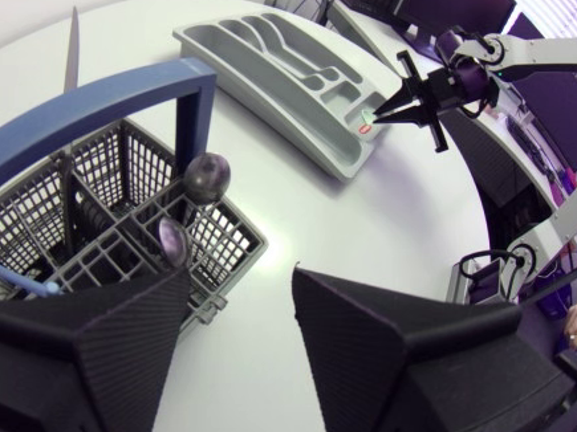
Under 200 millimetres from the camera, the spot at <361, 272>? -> no
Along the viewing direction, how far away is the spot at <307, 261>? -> 338 millimetres
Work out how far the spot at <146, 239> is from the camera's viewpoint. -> 163 millimetres
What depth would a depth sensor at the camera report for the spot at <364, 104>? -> 547 millimetres
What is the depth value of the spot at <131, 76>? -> 94 millimetres
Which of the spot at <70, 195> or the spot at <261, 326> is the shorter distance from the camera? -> the spot at <70, 195>
